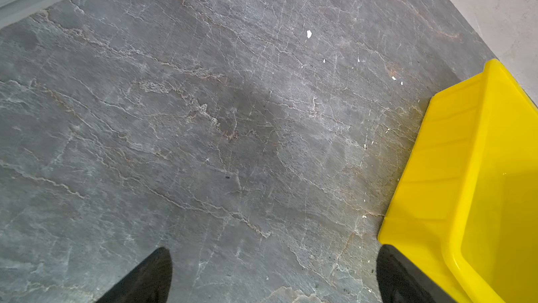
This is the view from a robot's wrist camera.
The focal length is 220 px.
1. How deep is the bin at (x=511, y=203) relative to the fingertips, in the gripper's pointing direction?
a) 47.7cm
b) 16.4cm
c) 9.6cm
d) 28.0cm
b
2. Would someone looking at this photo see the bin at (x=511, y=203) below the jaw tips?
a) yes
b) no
b
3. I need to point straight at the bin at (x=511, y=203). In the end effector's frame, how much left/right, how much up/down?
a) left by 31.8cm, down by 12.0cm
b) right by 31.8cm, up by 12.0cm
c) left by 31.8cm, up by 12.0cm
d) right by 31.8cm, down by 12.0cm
d
